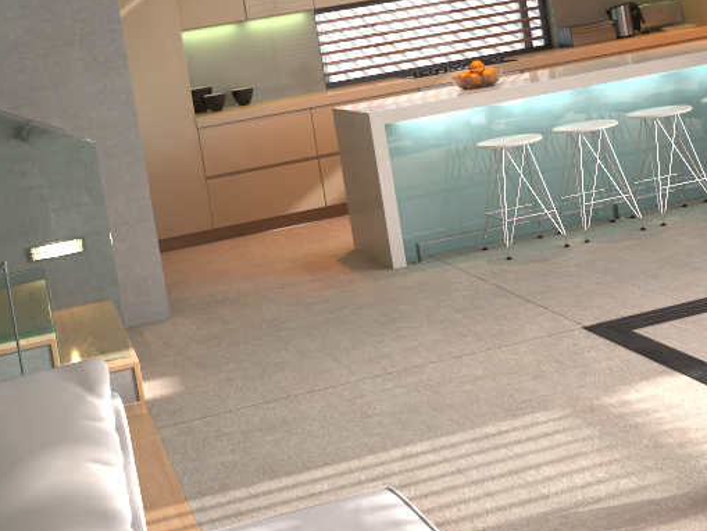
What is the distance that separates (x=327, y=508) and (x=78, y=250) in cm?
263

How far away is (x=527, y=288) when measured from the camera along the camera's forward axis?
20.3ft

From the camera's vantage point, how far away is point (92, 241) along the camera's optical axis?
5253 mm

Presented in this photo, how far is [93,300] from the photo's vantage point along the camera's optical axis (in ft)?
17.4

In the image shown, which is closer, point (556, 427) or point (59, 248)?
point (556, 427)

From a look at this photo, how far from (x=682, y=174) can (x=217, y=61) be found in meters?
3.66

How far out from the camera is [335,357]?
551cm

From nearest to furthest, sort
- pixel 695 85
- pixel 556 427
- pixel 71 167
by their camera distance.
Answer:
pixel 556 427 → pixel 71 167 → pixel 695 85

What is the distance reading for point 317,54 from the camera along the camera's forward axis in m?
9.45

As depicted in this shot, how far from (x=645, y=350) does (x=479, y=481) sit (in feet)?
4.19

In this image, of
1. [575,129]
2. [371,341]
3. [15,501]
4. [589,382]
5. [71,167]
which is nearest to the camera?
[15,501]

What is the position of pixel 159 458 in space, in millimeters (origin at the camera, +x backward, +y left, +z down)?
(-4606, 709, 690)

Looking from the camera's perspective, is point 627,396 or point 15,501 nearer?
point 15,501

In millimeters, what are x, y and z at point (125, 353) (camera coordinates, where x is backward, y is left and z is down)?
(-5371, 981, 374)

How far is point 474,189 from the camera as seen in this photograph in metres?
7.30

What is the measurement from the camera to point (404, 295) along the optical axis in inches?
253

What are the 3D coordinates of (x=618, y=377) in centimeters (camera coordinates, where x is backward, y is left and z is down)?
(-469, -98, 40)

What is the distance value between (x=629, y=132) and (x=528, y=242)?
1.01m

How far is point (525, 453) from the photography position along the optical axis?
13.5 ft

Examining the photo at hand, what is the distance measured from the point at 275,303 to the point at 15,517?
13.9 ft

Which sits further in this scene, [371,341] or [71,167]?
[371,341]

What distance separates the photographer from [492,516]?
370cm

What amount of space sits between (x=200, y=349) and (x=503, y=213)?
224cm
